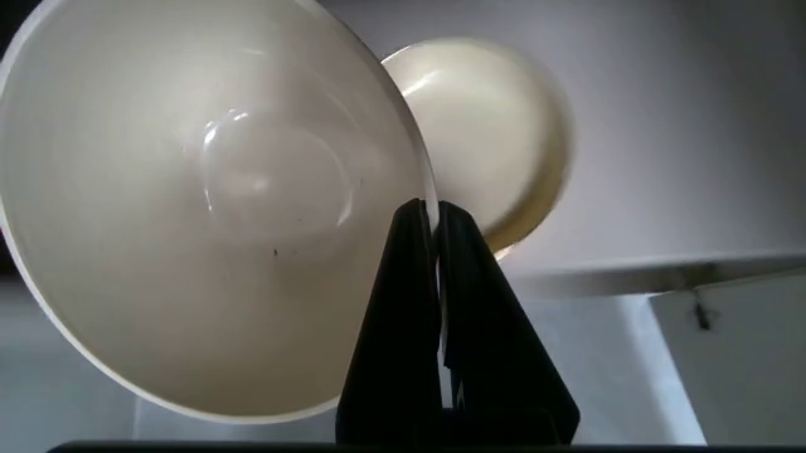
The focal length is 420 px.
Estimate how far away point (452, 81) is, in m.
0.281
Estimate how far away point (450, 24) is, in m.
0.294
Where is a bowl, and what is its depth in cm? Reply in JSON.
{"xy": [251, 178], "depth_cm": 18.1}
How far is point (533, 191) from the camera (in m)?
0.252
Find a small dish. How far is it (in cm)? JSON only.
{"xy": [491, 120], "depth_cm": 27.0}
